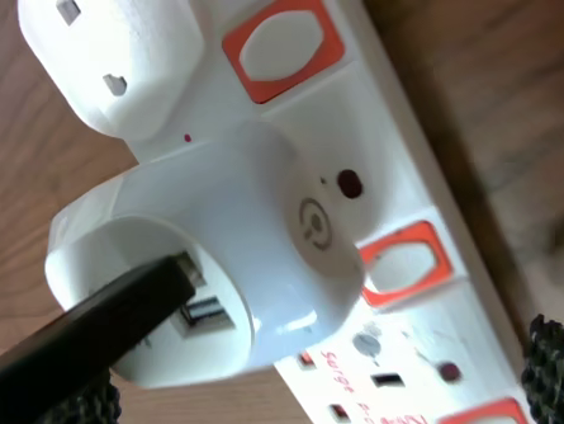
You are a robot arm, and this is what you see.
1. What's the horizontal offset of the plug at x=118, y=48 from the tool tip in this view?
left by 4.3 centimeters
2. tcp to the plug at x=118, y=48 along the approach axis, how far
3.0 centimeters
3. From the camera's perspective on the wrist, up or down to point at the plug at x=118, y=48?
up
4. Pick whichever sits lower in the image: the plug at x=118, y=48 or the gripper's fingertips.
the gripper's fingertips
